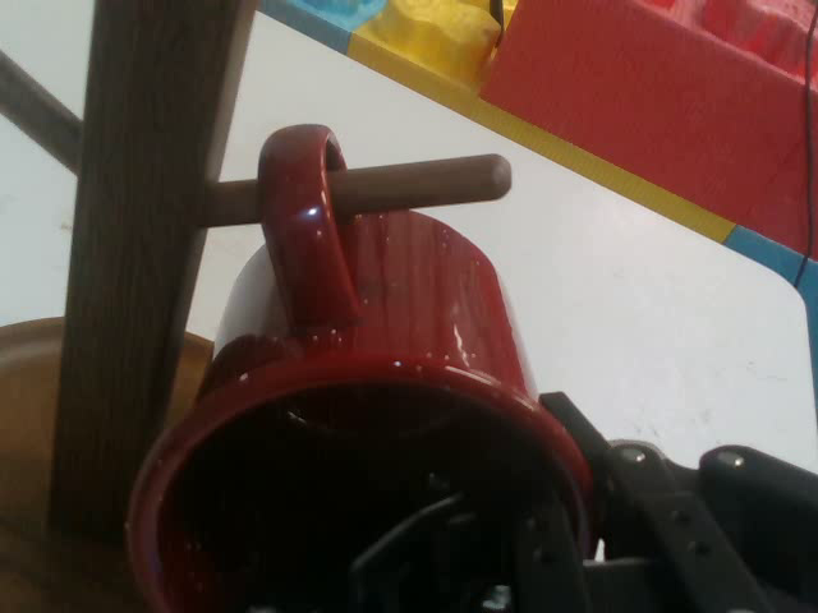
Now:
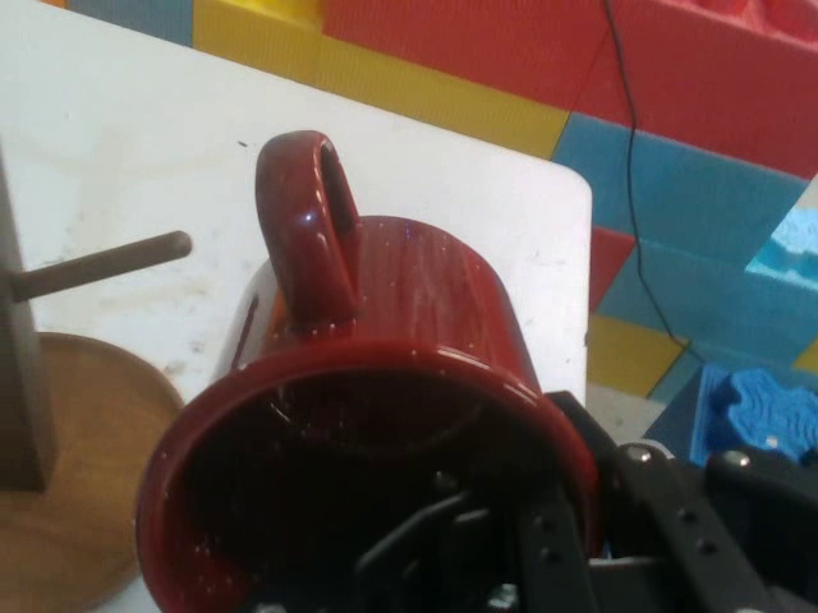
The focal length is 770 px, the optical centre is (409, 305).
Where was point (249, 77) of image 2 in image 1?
[421, 106]
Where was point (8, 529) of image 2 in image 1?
[61, 597]
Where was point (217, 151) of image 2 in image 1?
hidden
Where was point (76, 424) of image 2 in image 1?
hidden
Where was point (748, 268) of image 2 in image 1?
out of view
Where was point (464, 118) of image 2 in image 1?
hidden
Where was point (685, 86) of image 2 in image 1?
out of view
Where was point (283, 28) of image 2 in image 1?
[436, 85]
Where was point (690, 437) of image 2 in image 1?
out of view
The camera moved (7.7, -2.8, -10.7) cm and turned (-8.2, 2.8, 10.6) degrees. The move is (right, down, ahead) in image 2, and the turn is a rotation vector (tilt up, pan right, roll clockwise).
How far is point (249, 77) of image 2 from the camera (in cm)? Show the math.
In image 1: (421, 106)
Lens distortion: small
With the camera's turn undone = (421, 106) rotated by (8.2, -2.8, -10.6) degrees = (334, -12)
Disparity in y = -12 - 77 = -89 px
Pixels from centre = -12 - 305 = -317 px
Depth = (focal length × move down - pixels from centre × move ahead) / disparity = (770 × (-2.8) - (-317) × (-10.7)) / (-89) = (-2156 - 3391.9) / (-89) = -5547.9 / (-89) = 62.3 cm
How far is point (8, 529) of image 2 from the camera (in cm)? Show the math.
In image 1: (61, 597)
Lens distortion: small
With the camera's turn undone = (61, 597) rotated by (8.2, -2.8, -10.6) degrees = (82, 542)
Disparity in x = 82 - 8 = 74 px
Pixels from centre = 82 - 409 = -327 px
Depth = (focal length × move right - pixels from centre × move ahead) / disparity = (770 × 7.7 - (-327) × (-10.7)) / 74 = (5929 - 3498.9) / 74 = 2430.1 / 74 = 32.8 cm
